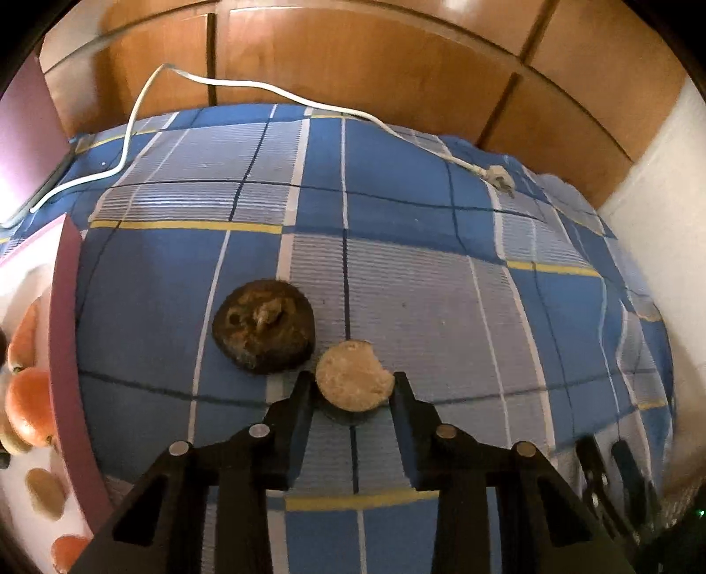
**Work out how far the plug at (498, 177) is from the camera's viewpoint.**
Estimated at 233 mm.

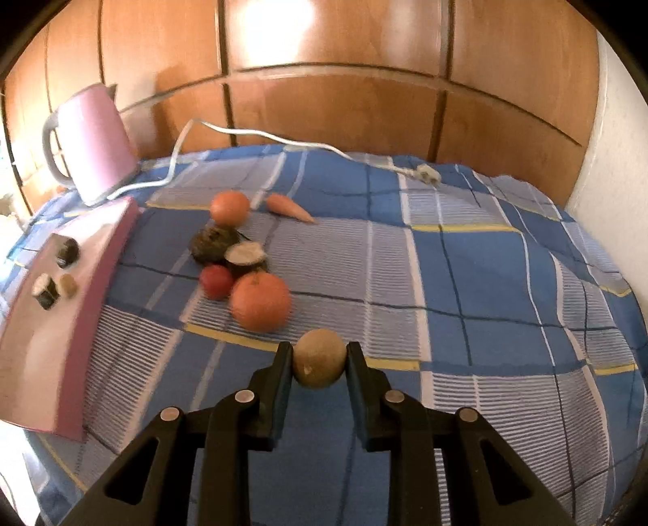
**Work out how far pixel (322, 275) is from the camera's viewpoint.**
Estimated at 193 mm.

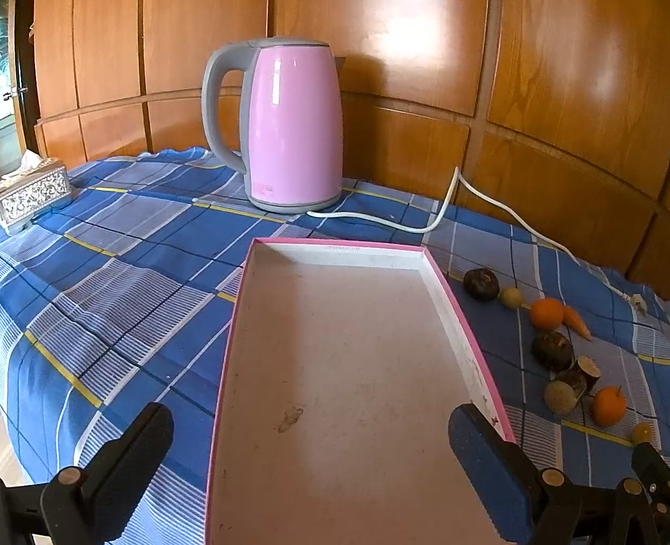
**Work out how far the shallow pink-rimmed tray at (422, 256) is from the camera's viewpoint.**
Estimated at 345 mm.

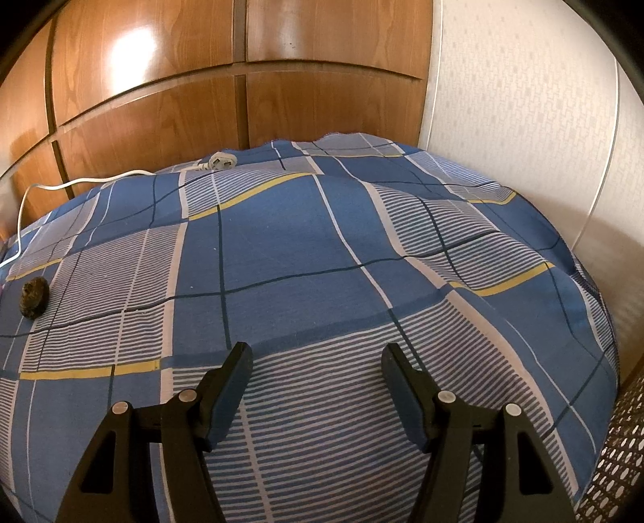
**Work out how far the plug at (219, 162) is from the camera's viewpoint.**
Estimated at 271 mm.

